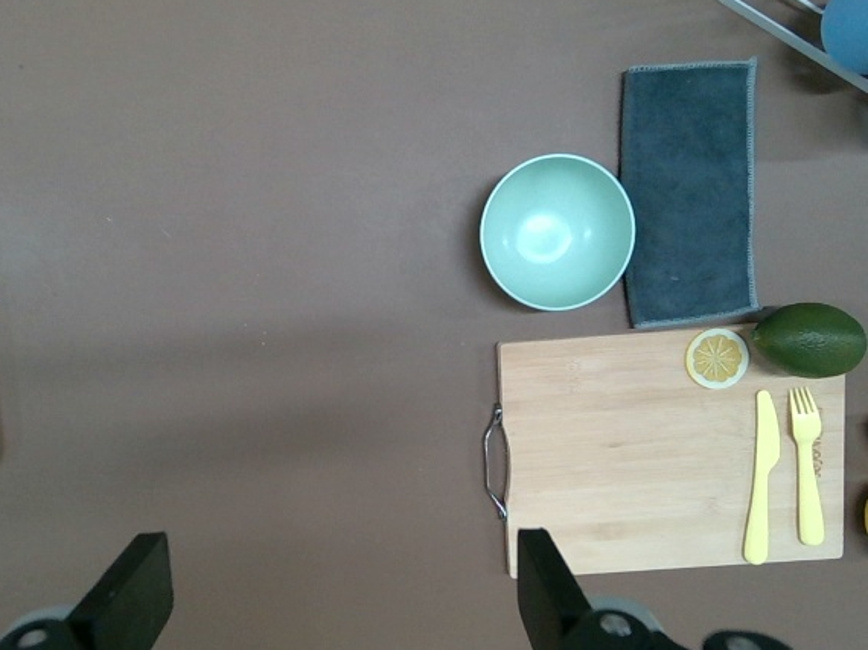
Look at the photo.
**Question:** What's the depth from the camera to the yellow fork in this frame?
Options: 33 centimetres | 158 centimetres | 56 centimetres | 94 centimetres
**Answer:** 56 centimetres

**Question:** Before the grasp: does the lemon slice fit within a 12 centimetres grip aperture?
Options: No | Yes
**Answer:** Yes

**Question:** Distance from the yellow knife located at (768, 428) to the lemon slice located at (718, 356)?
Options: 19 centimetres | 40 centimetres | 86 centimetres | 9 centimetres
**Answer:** 9 centimetres

